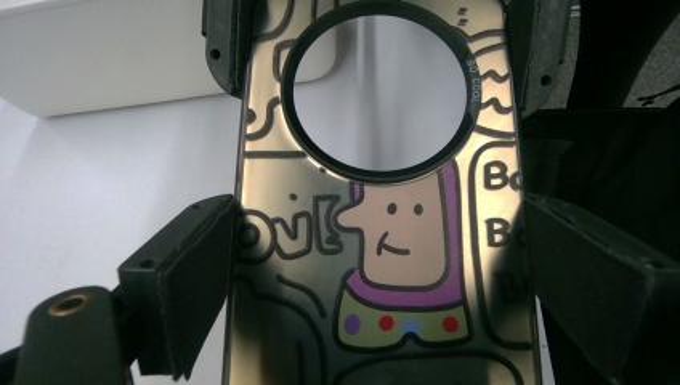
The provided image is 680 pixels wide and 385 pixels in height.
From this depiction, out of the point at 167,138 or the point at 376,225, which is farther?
the point at 167,138

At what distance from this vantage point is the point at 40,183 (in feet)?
0.86

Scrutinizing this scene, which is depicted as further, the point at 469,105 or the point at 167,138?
the point at 167,138

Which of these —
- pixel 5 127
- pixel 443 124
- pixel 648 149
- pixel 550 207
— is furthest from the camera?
pixel 5 127

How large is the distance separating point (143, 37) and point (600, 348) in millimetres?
254

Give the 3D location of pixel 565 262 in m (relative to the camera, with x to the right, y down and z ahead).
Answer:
(0.046, 0.014, 0.071)

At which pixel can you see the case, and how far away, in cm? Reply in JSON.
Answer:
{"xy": [385, 241], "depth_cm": 8.4}

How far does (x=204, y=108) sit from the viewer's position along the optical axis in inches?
10.37

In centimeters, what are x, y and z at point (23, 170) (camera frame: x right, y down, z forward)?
(-24.9, -1.7, 27.1)

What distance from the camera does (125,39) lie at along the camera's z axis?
21.2 cm

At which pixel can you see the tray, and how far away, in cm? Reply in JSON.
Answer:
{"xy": [121, 55], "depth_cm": 22.3}

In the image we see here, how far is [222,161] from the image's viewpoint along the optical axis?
238 mm

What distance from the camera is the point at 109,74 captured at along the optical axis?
0.24 meters

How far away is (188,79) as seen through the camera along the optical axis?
245mm

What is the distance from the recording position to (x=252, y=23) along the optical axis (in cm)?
9.7

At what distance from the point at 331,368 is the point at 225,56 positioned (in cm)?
8.6

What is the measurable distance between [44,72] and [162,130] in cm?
8.2

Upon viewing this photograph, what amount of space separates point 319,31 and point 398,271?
0.229 ft

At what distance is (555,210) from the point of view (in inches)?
3.03
